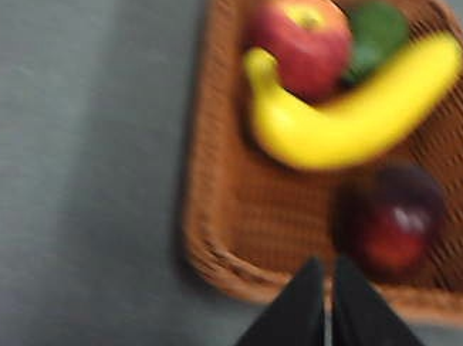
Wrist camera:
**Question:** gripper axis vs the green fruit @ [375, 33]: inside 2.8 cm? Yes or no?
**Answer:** no

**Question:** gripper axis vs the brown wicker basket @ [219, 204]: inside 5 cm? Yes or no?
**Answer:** no

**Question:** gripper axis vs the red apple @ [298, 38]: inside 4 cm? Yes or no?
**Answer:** yes

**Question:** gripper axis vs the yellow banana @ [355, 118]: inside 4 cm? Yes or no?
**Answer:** no

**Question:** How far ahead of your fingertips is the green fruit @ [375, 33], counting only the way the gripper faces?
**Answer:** Approx. 34.0 cm.

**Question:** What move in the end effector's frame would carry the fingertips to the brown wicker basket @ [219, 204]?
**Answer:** 5.4 cm to the left, 7.7 cm down, 17.5 cm forward.

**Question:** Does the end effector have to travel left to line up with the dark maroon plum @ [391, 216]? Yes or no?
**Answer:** no

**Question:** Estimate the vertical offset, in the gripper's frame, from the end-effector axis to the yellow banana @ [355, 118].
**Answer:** 6.6 cm down.

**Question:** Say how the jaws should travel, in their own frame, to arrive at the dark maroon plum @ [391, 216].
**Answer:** 3.2 cm to the right, 9.7 cm down, 19.9 cm forward.

